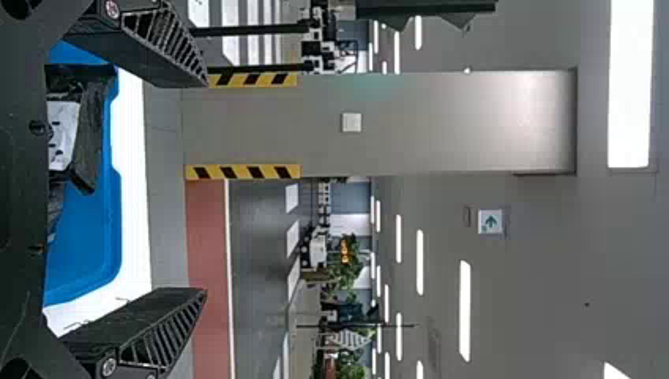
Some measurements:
1. Tell me the distance between the camera and the spot at (374,87). In cm, please.
Somewhere near 232 centimeters.
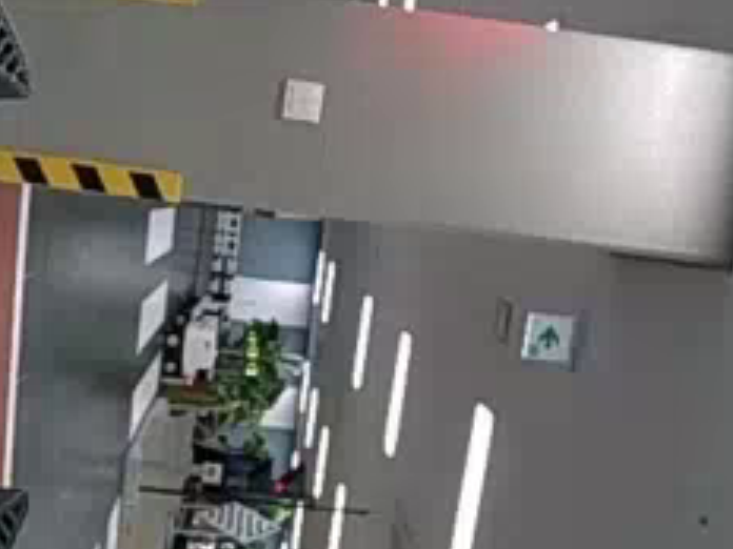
2. Tell me the distance between the camera and the spot at (718,26). In cm, please.
Somewhere near 275 centimeters.
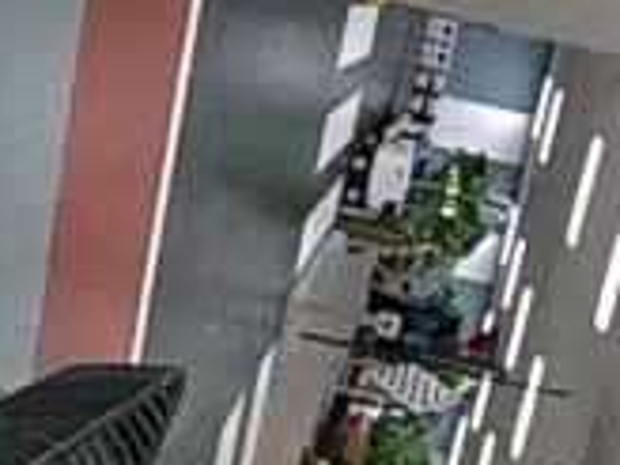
3. Tell me the distance between the camera and the spot at (111,236). In cm, please.
Somewhere near 323 centimeters.
